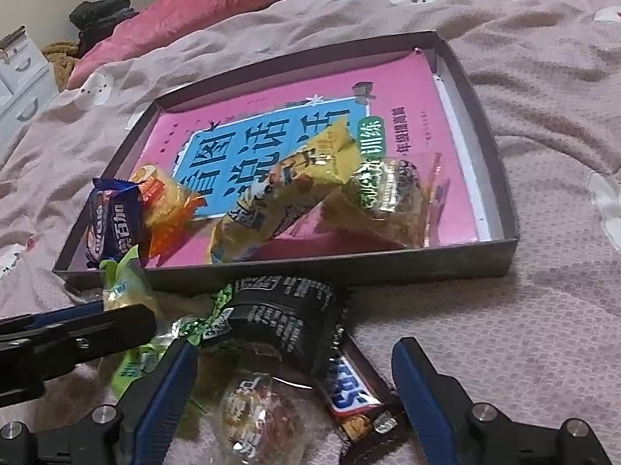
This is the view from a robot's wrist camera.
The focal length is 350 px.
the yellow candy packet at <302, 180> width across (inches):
1.0
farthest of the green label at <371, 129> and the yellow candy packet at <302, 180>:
green label
